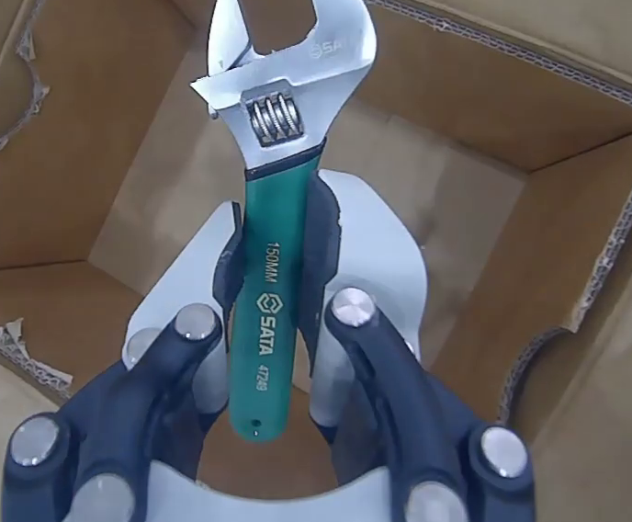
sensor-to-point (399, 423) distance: 0.074 meters
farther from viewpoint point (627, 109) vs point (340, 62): point (627, 109)
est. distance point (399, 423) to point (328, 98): 0.081 meters
